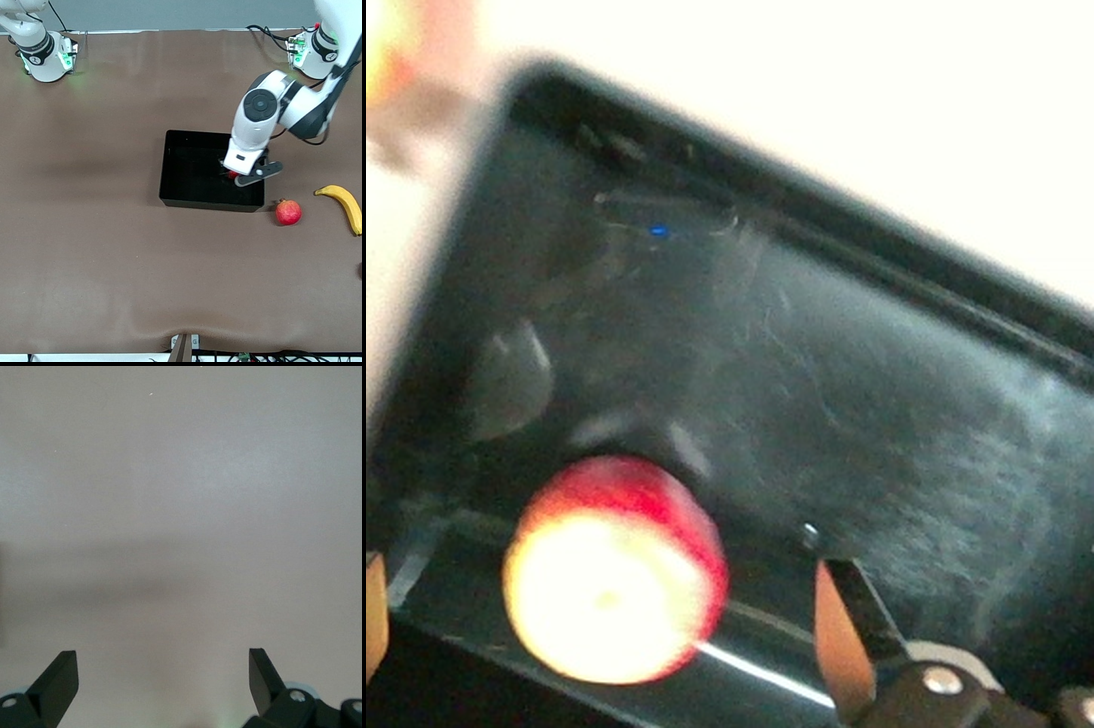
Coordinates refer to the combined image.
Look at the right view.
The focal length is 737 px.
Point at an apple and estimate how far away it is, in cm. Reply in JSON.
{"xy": [613, 569], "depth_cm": 22.8}
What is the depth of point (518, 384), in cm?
29.2
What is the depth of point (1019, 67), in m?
0.265
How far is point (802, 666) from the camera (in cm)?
30.4
